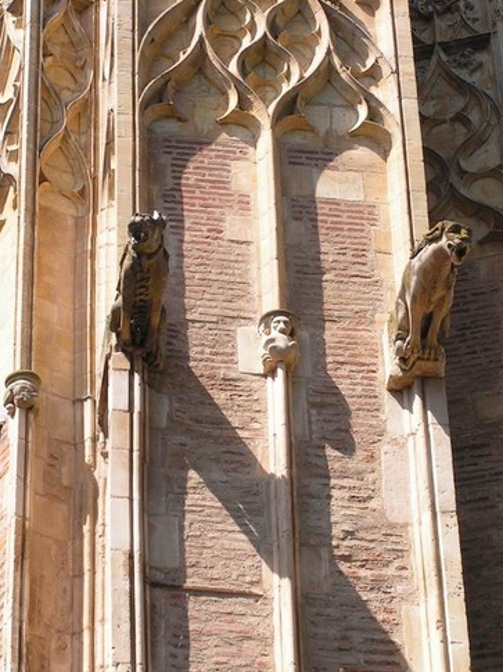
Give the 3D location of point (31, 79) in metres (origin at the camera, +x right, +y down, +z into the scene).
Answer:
(-1.19, -1.38, 14.45)

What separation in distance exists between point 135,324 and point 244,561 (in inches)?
48.2

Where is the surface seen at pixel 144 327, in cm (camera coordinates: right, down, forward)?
(-48, -4, 1203)

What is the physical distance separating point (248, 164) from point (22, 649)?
2.74 m

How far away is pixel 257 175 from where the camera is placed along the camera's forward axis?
13.1m

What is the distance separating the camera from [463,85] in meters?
15.4

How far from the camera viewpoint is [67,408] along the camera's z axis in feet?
43.5

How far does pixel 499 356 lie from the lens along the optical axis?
14.1 meters

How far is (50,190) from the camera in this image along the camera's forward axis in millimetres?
14145

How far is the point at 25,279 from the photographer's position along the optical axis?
13.6 meters

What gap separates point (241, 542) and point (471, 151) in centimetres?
418

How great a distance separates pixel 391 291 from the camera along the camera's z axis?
41.6ft

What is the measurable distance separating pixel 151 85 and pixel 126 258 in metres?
1.74

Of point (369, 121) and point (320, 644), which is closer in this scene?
point (320, 644)

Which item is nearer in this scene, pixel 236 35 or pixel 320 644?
pixel 320 644

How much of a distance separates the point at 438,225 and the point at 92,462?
2.14 m

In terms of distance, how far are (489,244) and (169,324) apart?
2.93 metres

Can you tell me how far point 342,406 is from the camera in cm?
1219

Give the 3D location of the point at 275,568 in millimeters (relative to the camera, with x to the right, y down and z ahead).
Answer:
(102, 1006, 11528)

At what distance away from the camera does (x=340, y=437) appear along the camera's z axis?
12067 millimetres

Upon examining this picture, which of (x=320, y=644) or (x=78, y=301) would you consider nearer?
(x=320, y=644)
